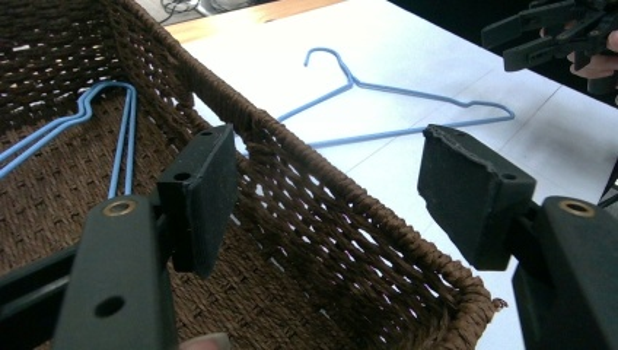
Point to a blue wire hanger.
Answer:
(413, 94)

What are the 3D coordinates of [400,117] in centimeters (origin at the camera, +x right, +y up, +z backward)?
(11.3, 7.2, -39.2)

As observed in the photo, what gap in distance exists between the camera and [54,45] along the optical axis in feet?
0.940

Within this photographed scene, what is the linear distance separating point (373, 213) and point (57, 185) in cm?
26.1

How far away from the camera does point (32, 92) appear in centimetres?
29.6

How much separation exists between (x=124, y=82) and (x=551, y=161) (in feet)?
1.637

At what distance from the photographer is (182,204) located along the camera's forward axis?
76 mm

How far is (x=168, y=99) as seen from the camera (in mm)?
269

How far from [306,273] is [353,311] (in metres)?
0.041

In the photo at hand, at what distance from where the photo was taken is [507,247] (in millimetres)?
81

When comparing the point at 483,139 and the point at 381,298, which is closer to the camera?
the point at 381,298

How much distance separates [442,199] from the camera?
10.0 centimetres

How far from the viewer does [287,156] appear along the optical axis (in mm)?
179

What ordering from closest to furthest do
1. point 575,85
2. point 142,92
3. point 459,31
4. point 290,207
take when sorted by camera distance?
point 290,207, point 142,92, point 575,85, point 459,31

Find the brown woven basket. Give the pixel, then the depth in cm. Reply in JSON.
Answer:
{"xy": [350, 212], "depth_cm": 15.9}

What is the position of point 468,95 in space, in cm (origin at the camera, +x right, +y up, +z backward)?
(22.7, 11.3, -44.7)

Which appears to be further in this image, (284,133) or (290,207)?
(290,207)

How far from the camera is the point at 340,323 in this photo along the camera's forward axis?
0.707 feet

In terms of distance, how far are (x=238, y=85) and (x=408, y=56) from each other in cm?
28.0
